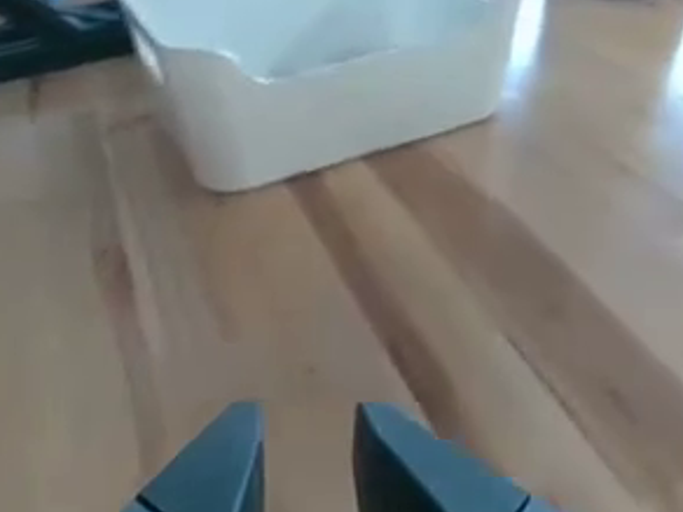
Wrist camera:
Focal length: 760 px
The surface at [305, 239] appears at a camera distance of 357mm.
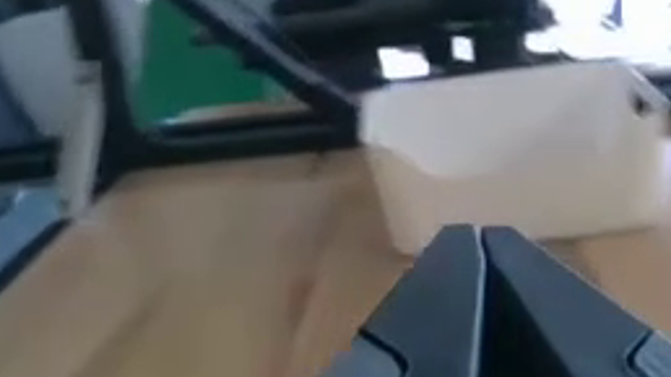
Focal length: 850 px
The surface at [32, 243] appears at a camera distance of 689mm.
